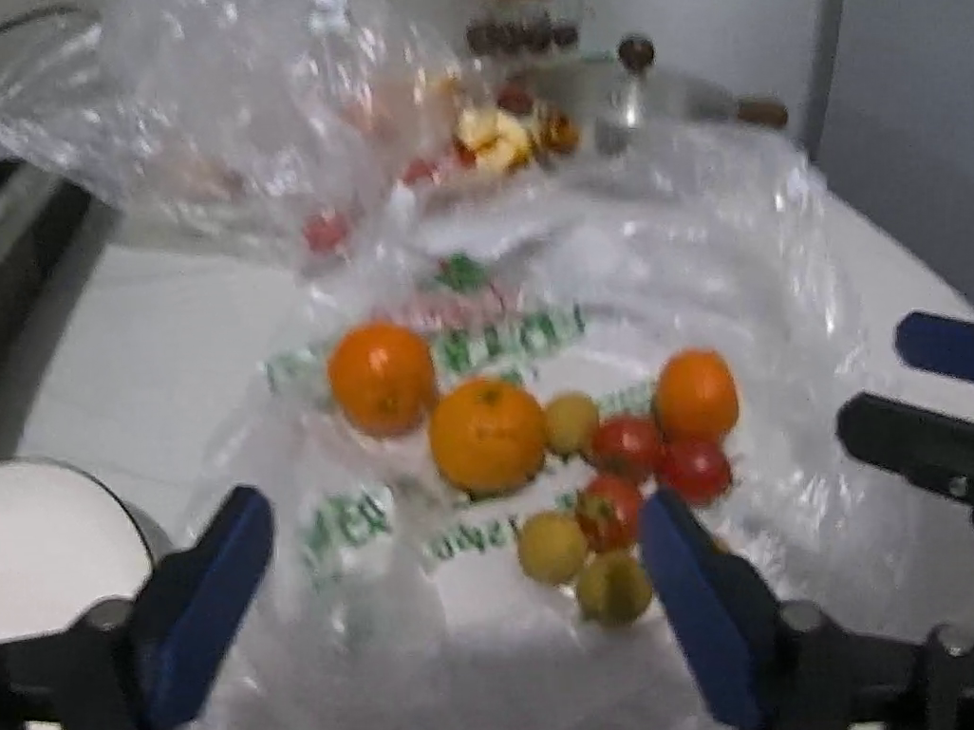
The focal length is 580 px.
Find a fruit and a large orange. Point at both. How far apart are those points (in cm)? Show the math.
Fruit: at (383, 387), depth ≈ 22.8 cm
Large orange: at (694, 391), depth ≈ 21.4 cm
Offset in the image plane ≈ 12.2 cm
Depth offset = 22.8 - 21.4 = 1.4 cm
Distance = √(offset in the image plane² + depth offset²) = √(12.2² + 1.4²) = 12.3 cm
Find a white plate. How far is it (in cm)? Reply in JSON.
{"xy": [14, 550], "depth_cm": 19.0}
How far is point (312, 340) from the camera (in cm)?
27.4
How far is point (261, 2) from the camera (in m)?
0.280
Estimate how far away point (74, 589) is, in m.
0.181
